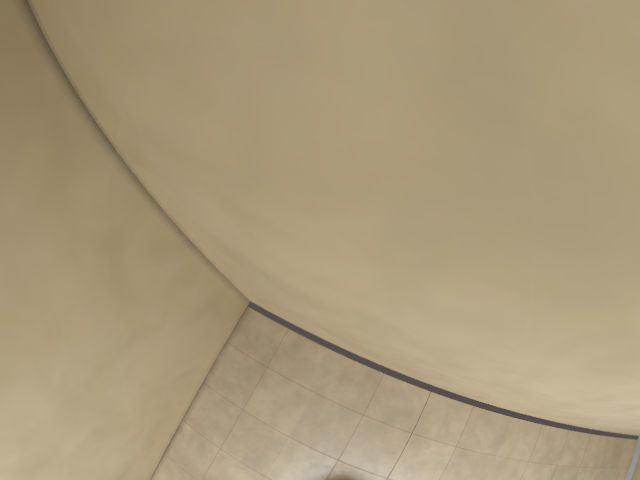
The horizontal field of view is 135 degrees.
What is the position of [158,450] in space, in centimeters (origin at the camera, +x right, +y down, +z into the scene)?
(-128.2, 167.1, 141.4)

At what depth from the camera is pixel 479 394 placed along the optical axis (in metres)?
1.293

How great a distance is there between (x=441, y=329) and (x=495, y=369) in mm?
370

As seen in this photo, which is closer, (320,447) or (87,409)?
(87,409)

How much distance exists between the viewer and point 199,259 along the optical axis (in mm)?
1365

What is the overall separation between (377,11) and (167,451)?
2.690 metres

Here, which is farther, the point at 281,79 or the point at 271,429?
the point at 271,429

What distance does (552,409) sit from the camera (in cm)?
94.1

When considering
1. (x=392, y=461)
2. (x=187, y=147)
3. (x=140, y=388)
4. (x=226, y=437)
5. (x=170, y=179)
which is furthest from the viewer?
(x=226, y=437)

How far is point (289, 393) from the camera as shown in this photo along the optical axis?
1768 mm

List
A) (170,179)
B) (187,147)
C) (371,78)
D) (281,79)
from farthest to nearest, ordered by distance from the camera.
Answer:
(170,179), (187,147), (281,79), (371,78)

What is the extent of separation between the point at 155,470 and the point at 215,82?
274.2cm

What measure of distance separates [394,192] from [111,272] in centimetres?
107.2

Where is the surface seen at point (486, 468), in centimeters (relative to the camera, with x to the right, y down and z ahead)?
(129.8, 178.1, 128.2)

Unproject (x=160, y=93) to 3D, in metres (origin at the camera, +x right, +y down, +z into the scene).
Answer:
(-0.261, -0.240, 0.345)

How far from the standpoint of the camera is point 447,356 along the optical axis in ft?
2.698

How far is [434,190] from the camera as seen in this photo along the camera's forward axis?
276 millimetres

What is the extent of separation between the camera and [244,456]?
152.0 cm

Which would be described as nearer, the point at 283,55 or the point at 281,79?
the point at 283,55

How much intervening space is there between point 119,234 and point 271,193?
780 millimetres

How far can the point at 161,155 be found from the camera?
551mm

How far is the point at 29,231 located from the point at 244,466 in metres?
2.019

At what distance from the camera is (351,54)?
7.45 inches
